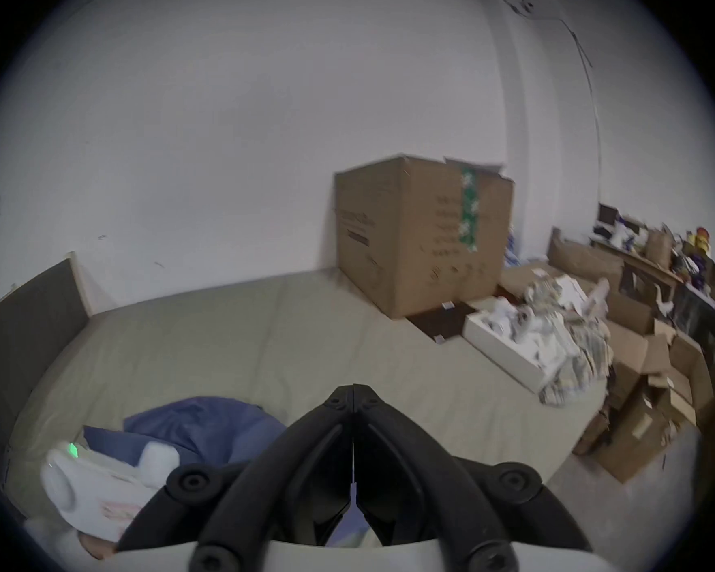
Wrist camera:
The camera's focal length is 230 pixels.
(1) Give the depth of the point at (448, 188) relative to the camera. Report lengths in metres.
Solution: Roughly 0.613 m.
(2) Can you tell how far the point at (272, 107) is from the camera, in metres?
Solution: Roughly 0.809 m.
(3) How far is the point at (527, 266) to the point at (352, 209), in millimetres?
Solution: Roughly 1003 mm.
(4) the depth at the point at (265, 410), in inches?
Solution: Roughly 15.1 in.
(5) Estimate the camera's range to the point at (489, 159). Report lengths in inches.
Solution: Roughly 53.8 in.
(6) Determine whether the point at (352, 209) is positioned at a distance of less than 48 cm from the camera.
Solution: No.
